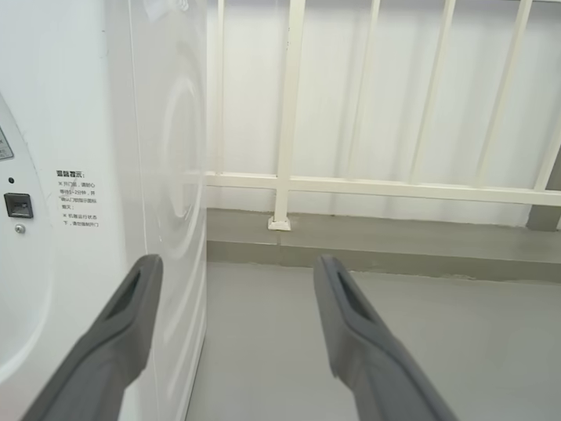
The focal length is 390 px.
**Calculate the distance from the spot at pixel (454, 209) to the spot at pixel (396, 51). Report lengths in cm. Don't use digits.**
sixty centimetres

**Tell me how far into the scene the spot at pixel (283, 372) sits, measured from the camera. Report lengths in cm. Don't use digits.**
eighty-one centimetres

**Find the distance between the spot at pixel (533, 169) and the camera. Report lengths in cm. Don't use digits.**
one hundred forty-four centimetres

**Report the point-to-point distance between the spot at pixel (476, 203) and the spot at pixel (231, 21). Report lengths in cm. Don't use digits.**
one hundred six centimetres

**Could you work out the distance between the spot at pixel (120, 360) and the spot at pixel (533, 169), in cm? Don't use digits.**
one hundred sixty-four centimetres

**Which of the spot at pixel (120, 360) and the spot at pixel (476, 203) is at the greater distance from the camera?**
the spot at pixel (476, 203)

